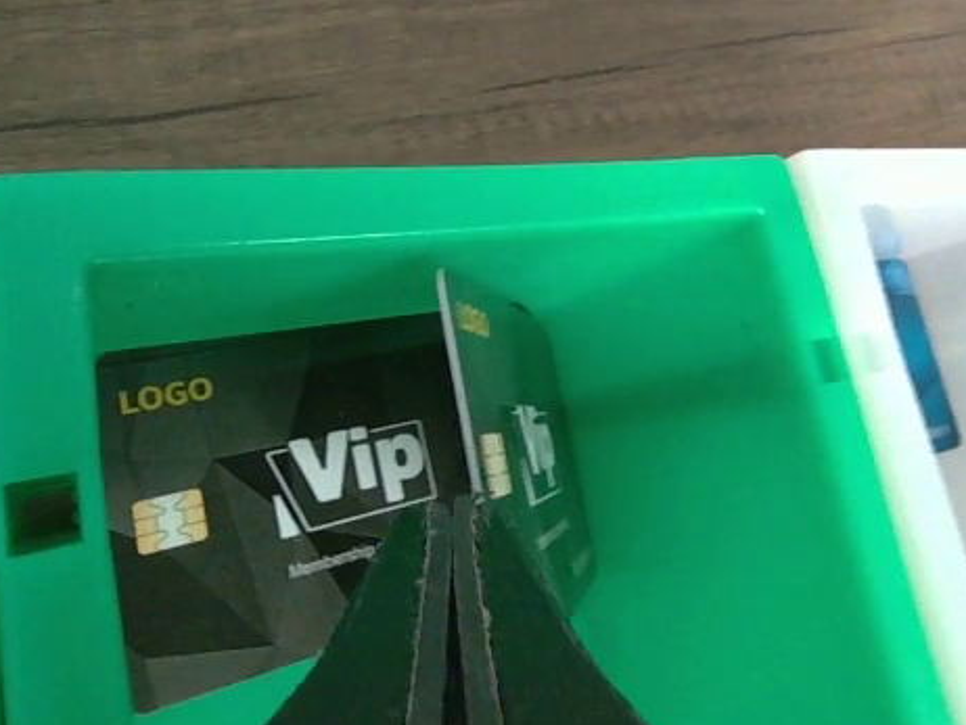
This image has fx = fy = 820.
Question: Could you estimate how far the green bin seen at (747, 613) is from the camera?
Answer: 5.5 inches

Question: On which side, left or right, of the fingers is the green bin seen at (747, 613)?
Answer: Right

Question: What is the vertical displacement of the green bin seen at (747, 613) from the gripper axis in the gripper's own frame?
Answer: Down 1.7 inches

